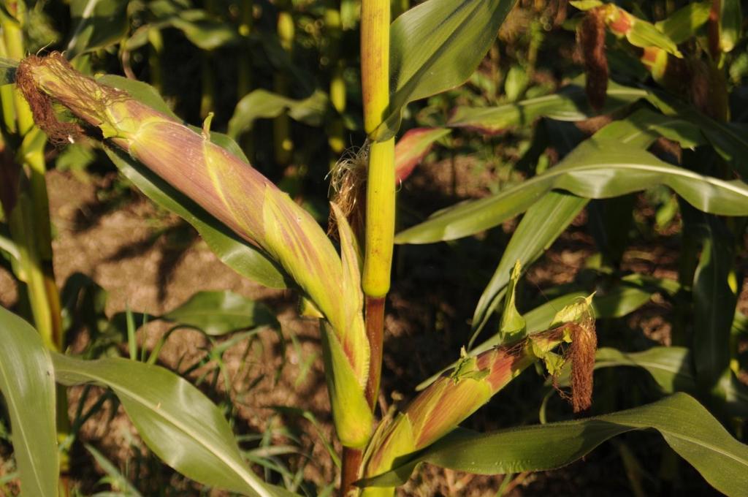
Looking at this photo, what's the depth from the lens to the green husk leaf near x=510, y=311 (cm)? About 75.9 cm.
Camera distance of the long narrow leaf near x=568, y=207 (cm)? About 97.1 cm.
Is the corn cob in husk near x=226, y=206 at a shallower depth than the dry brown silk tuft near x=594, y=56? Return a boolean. True
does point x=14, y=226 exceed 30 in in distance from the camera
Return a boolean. True
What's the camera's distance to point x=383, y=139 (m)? About 0.729 m.
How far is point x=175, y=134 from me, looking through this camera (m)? About 0.752 m.
